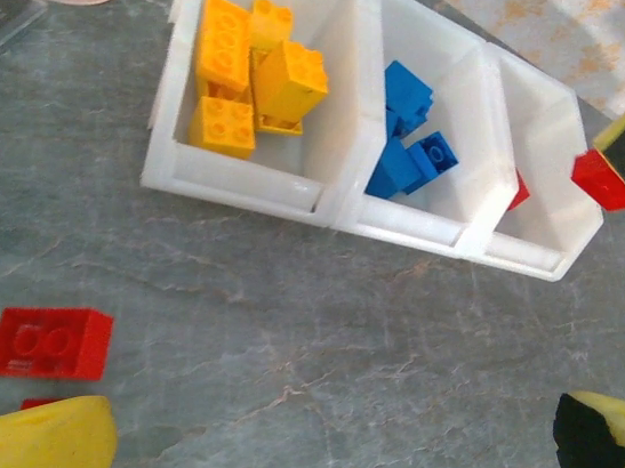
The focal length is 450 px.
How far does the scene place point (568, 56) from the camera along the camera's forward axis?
0.593 metres

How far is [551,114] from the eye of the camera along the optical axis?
435 mm

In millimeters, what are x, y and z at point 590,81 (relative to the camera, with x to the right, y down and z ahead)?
(390, -214, 622)

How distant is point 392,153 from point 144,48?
0.190m

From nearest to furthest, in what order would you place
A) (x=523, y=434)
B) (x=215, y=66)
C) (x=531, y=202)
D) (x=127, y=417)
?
(x=127, y=417) < (x=215, y=66) < (x=523, y=434) < (x=531, y=202)

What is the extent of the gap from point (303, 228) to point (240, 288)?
0.067 m

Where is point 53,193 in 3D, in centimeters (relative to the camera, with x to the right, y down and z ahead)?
(-14.5, -2.3, 25.6)

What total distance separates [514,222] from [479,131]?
13.3 centimetres

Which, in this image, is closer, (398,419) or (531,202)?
(398,419)

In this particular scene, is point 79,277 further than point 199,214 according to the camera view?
No

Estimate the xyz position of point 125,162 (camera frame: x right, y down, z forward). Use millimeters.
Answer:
(-115, -44, 281)

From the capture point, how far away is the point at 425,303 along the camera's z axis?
0.356 meters

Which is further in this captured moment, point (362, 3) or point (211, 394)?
point (362, 3)

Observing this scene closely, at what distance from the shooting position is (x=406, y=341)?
1.100ft

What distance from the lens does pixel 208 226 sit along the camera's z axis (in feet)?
0.960

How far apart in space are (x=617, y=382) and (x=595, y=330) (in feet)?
0.183

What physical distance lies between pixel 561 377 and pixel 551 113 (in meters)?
0.253

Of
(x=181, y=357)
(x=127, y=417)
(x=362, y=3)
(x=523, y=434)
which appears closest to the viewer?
(x=127, y=417)

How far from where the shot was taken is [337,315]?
0.315 metres

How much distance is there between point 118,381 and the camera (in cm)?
23.8

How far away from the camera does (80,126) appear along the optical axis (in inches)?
10.87

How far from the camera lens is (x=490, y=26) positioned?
22.54 inches

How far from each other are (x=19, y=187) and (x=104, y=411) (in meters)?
0.204
